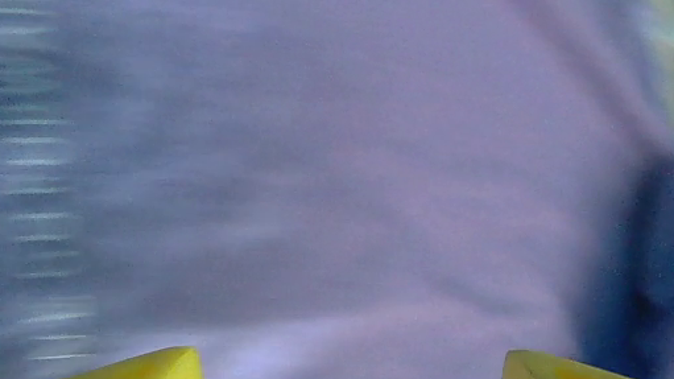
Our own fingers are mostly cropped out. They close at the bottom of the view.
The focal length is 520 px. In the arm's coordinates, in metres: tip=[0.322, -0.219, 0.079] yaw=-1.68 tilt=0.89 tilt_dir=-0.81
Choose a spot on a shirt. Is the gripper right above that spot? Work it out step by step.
Shirt: pixel (358, 108)
Going straight down, the gripper lands at: (208, 338)
Offset right in the picture ≈ 0.053 m
Offset up in the picture ≈ 0.077 m
Picture right, in the arm's axes = (cos(yaw), sin(yaw)) = (cos(-1.68), sin(-1.68)) = (-0.109, -0.994)
Picture up, in the arm's axes = (-sin(yaw), cos(yaw)) = (0.994, -0.109)
Move = offset right × picture right + offset up × picture up = 0.053 × (-0.109, -0.994) + 0.077 × (0.994, -0.109) = (0.071, -0.061) m
New position = tip + move = (0.322, -0.219) + (0.071, -0.061) = (0.393, -0.280) m
Length of the move = √(0.071² + (-0.061)²) = 0.094 m
Lined up (within 0.02 m)? 0.094 ≥ 0.02, so no
